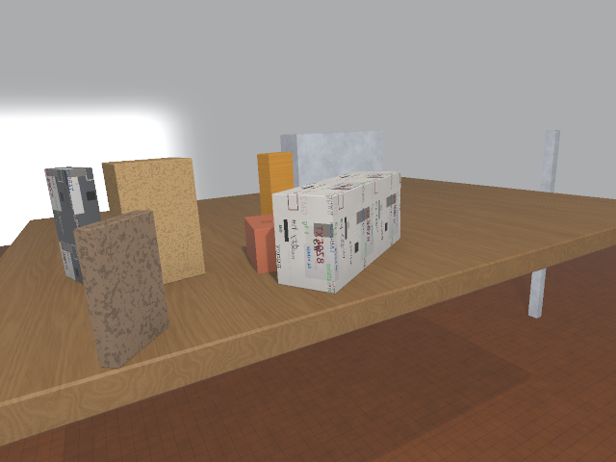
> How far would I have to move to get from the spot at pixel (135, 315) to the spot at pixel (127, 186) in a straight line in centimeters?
15.4 cm
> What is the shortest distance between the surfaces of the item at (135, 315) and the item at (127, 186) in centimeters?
9.0 cm
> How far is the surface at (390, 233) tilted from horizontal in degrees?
90 deg
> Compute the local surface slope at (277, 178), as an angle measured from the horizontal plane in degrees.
90 deg
